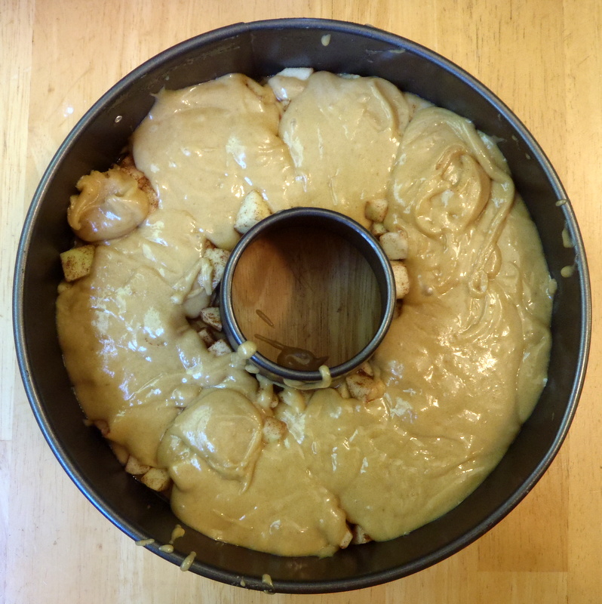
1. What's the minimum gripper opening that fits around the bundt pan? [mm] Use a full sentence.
The width across the bundt pan works out to 254 millimeters.
